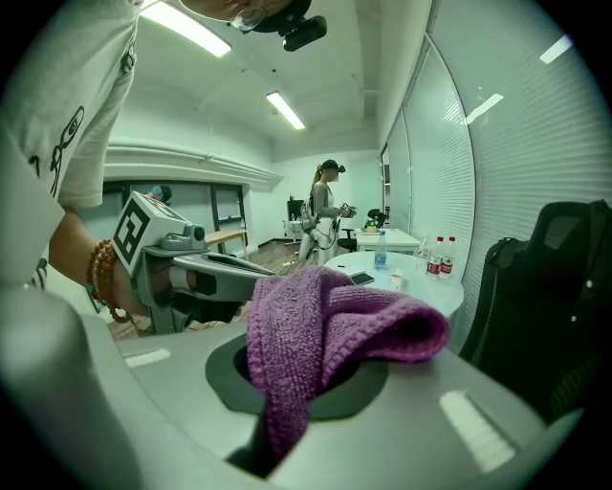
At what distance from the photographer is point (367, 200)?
11.729 ft

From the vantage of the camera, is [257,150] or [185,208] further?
[257,150]

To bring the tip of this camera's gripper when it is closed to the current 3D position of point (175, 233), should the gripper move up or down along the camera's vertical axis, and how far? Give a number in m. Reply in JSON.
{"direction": "up", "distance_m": 0.062}

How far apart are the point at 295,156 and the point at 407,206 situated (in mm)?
3507

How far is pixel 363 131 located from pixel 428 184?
10.291 ft

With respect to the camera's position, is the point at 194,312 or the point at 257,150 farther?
the point at 257,150

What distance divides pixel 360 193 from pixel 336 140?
1645 mm

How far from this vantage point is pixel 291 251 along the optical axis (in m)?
4.047

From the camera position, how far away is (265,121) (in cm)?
297.7

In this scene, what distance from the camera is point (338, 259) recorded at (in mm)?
1015

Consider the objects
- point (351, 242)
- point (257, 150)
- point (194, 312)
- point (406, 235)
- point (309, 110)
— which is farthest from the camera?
point (257, 150)

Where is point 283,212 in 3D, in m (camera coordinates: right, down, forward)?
(-0.641, -0.892, 4.645)

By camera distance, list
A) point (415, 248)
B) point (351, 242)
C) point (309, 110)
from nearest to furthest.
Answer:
point (415, 248)
point (351, 242)
point (309, 110)

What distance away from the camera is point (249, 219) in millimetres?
4113

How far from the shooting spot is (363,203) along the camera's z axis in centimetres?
363.9

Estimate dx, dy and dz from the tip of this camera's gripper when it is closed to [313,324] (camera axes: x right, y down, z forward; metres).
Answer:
(0.011, -0.015, -0.047)

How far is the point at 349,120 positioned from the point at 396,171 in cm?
239.4

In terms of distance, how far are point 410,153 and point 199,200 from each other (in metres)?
3.971

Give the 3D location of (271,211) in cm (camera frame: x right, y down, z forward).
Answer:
(-109.0, -99.4, 479.7)

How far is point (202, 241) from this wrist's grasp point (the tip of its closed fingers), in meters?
0.155

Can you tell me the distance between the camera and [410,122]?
46.37 inches

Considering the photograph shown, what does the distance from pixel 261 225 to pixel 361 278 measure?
4.140m

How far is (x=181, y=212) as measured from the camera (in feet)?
8.046

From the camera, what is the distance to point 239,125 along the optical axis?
2825 millimetres

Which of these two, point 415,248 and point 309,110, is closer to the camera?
point 415,248

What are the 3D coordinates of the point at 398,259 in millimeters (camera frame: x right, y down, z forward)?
(685, 141, 929)

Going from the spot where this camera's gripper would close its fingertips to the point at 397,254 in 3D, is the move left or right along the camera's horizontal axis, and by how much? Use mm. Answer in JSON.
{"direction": "right", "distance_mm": 759}
